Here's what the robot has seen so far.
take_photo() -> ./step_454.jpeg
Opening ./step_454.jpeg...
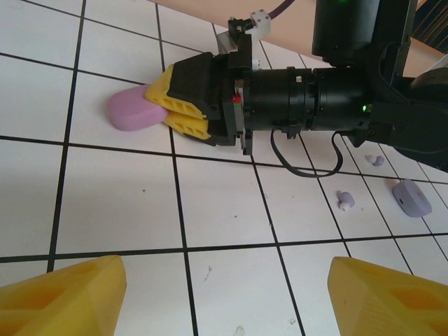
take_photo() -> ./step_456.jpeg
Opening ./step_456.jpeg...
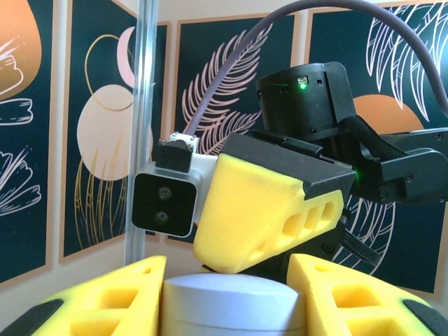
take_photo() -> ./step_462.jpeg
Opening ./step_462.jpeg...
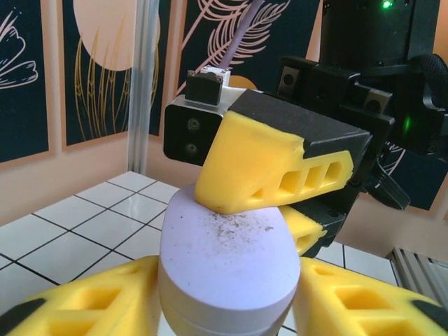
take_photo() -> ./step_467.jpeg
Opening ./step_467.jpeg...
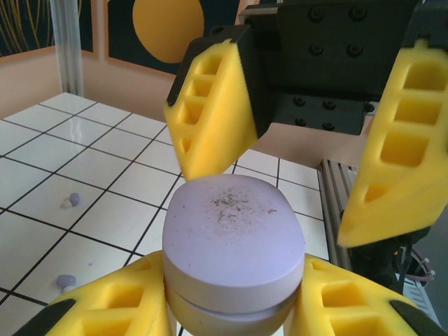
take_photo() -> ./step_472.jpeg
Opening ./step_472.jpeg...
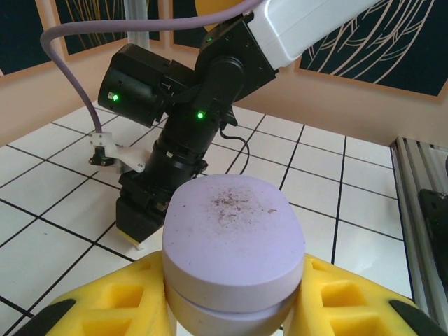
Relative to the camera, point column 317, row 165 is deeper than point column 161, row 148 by 247mm.
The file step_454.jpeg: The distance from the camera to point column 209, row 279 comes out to 234mm.
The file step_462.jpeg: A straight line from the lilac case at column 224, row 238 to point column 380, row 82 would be 177mm long.
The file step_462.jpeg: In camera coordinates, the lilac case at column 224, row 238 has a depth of 79mm.
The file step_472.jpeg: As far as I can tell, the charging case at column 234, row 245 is 69mm from the camera.
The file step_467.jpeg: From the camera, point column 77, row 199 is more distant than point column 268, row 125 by 269mm.
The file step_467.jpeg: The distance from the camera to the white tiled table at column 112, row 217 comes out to 434mm.
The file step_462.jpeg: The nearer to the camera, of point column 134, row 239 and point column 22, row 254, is point column 22, row 254.
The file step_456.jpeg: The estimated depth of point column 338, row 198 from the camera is 110mm.
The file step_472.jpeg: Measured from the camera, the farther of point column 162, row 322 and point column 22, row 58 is point column 22, row 58.
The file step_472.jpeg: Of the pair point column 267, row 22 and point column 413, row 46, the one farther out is point column 413, row 46.
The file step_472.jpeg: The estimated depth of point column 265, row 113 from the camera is 772mm.
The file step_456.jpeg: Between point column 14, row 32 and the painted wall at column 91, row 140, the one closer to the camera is point column 14, row 32.
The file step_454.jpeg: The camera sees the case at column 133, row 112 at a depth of 263mm.
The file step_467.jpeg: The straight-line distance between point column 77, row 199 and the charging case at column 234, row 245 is 439mm.
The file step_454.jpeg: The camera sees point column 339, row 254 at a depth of 315mm.
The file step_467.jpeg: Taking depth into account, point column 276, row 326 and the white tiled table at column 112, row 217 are 411mm apart.
